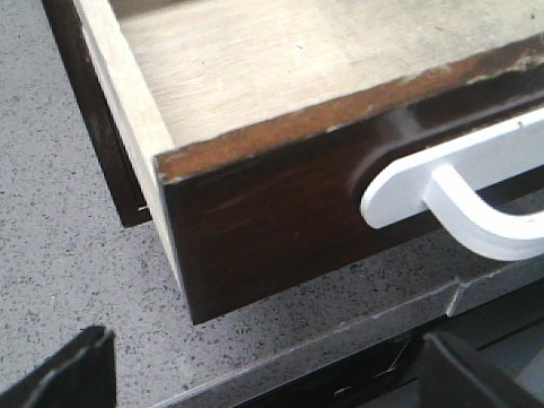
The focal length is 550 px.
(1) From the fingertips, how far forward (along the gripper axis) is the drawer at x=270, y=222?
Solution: 5 cm
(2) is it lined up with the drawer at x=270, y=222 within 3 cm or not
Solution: yes
